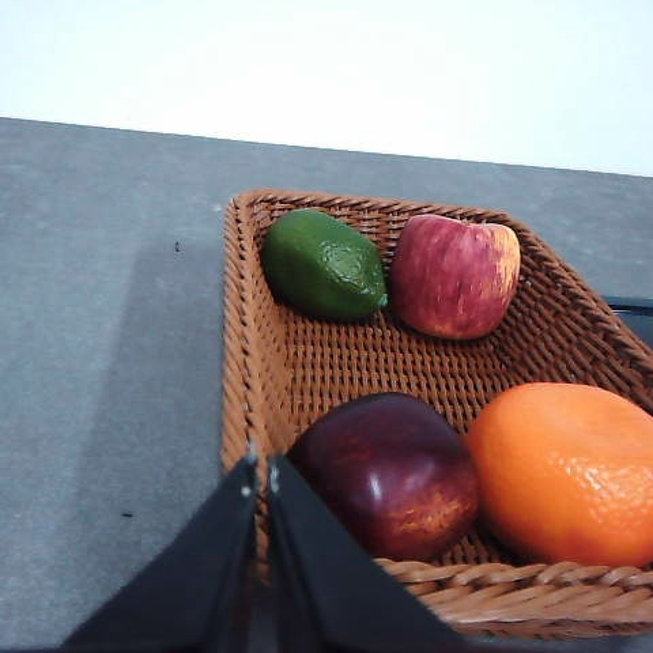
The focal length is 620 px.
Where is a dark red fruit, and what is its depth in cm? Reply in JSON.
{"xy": [387, 470], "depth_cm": 19.8}
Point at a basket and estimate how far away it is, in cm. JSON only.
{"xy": [249, 340], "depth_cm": 25.4}
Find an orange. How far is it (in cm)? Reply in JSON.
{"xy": [577, 470], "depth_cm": 20.9}
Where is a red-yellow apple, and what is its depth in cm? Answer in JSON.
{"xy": [456, 275], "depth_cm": 33.2}
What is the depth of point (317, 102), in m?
0.693
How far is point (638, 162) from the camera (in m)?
0.755
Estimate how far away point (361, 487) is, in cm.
19.7
